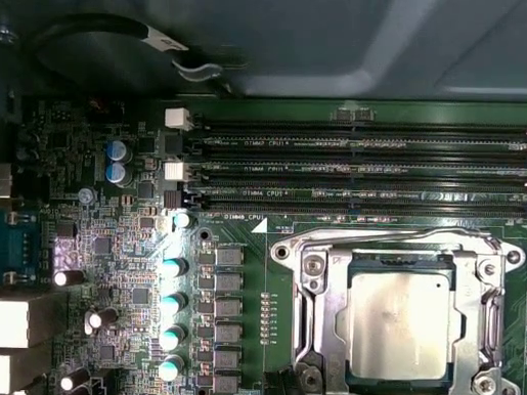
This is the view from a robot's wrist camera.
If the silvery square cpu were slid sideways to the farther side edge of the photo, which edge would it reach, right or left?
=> left
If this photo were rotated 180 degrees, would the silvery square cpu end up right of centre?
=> no
